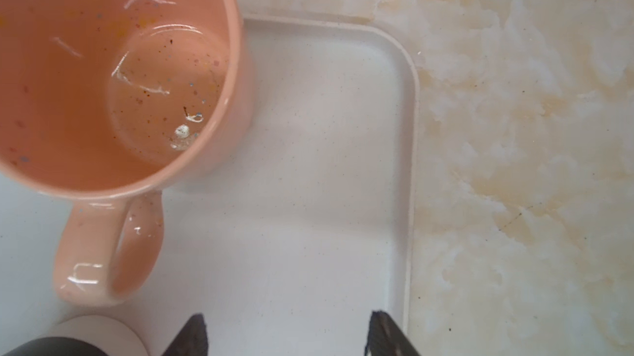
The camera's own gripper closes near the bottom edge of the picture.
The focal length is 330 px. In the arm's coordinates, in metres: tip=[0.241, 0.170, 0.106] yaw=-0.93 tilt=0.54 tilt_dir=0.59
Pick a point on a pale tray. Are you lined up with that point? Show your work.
Pale tray: at (284, 256)
Going straight down, the gripper lands at: (280, 258)
Error right in the picture ≈ 0.001 m
Error up in the picture ≈ 0.000 m
Picture right, in the arm's axes = (cos(yaw), sin(yaw)) = (cos(-0.93), sin(-0.93)) = (0.598, -0.802)
Picture up, in the arm's axes = (-sin(yaw), cos(yaw)) = (0.802, 0.598)
Move = error right · picture right + error up · picture up = 0.001 · (0.598, -0.802) + 0.000 · (0.802, 0.598) = (0.001, -0.001) m
New position = tip + move = (0.241, 0.170) + (0.001, -0.001) = (0.242, 0.169) m
Length of the move = √(0.001² + (-0.001)²) = 0.001 m
Lined up (within 0.02 m)? 0.001 < 0.02, so yes
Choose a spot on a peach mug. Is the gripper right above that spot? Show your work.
Peach mug: at (118, 32)
Going straight down, the gripper lands at: (280, 258)
Error right in the picture ≈ -0.086 m
Error up in the picture ≈ 0.110 m
Picture right, in the arm's axes = (cos(yaw), sin(yaw)) = (cos(-0.93), sin(-0.93)) = (0.598, -0.802)
Picture up, in the arm's axes = (-sin(yaw), cos(yaw)) = (0.802, 0.598)
Move = error right · picture right + error up · picture up = -0.086 · (0.598, -0.802) + 0.110 · (0.802, 0.598) = (0.037, 0.135) m
New position = tip + move = (0.241, 0.170) + (0.037, 0.135) = (0.278, 0.305) m
Length of the move = √(0.037² + 0.135²) = 0.140 m
Lined up (within 0.02 m)? 0.140 ≥ 0.02, so no
